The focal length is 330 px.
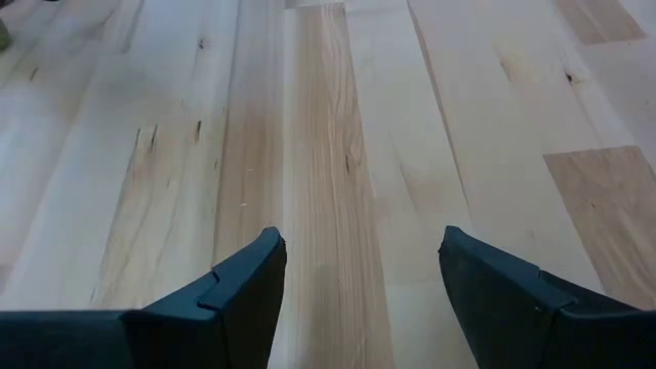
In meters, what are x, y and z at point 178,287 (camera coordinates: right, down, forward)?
(-0.068, 0.044, 0.147)

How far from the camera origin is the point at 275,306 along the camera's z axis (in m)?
0.090

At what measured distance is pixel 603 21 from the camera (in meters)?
0.207

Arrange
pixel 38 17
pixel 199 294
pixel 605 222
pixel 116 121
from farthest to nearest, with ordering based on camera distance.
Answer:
1. pixel 38 17
2. pixel 116 121
3. pixel 605 222
4. pixel 199 294

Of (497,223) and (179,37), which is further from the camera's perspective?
(179,37)

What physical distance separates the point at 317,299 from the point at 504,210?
3.70 inches

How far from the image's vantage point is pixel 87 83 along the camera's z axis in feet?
0.717

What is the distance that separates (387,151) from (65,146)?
18.7 centimetres

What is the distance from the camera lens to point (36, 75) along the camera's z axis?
0.744 ft

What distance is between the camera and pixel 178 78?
214 millimetres

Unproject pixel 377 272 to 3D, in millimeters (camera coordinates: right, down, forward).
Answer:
(20, 36, 143)

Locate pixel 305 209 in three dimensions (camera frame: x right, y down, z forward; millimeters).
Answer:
(-12, 10, 161)

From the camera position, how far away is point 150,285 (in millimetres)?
149

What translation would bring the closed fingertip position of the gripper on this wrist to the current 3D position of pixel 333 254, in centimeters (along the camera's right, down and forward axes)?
(-0.9, 1.1, 3.9)

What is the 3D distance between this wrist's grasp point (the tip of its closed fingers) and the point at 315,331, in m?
0.049

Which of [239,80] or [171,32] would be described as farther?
[171,32]

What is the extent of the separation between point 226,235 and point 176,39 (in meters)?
0.160

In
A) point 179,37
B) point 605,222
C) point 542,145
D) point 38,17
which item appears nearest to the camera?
point 605,222

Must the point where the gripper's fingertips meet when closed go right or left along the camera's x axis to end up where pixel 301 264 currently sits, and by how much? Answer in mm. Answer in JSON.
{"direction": "left", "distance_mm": 23}

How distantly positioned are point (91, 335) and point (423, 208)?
5.47 inches

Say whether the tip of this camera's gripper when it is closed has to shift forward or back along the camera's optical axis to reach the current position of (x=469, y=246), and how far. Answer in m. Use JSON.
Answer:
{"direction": "back", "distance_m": 0.022}

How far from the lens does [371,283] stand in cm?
14.1

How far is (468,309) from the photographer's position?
0.086 metres

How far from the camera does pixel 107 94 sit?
212 millimetres

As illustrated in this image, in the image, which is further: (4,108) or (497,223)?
(4,108)

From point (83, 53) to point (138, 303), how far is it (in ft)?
0.642

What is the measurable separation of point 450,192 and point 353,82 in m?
0.088
